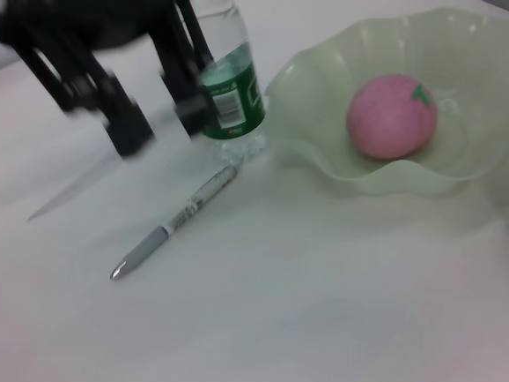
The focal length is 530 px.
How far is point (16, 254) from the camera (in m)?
0.459
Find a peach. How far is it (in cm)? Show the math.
Pixel: (390, 115)
Opposite edges: (346, 117), (436, 117)
Apparent span = 436 - 346 = 90 px
Real span: about 6.4 cm
Distance = focal length * real span / apparent span = 530 * 6.4 / 90 = 37.7 cm
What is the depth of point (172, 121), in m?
0.550
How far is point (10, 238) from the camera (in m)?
0.478
